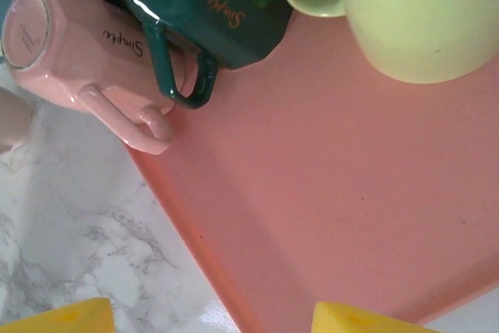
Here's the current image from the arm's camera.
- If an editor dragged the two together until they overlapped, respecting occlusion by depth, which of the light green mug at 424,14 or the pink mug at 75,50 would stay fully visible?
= the light green mug
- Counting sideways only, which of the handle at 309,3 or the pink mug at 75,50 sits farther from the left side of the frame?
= the handle
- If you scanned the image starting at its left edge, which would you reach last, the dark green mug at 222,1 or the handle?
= the handle
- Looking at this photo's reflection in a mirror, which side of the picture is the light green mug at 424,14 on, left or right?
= left
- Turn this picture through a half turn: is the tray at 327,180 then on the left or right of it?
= left
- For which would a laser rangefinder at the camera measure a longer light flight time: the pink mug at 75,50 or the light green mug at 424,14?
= the pink mug
